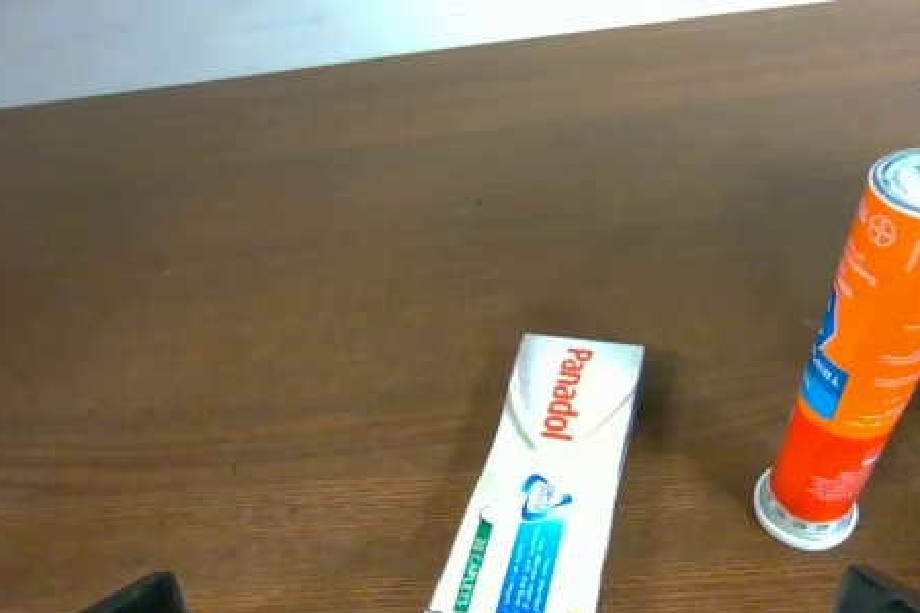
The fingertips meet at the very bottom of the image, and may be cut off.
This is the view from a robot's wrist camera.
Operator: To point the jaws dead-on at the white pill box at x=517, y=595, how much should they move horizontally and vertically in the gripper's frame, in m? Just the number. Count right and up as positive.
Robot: 0.001, -0.079
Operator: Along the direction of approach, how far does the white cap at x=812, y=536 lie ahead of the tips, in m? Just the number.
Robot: 0.109
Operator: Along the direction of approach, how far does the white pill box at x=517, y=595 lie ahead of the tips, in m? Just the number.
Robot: 0.081
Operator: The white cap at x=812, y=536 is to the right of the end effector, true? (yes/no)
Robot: Yes.
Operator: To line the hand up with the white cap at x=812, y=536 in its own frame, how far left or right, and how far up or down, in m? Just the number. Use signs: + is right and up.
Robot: 0.102, -0.078
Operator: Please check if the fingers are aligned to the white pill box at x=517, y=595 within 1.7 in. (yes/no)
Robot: No.
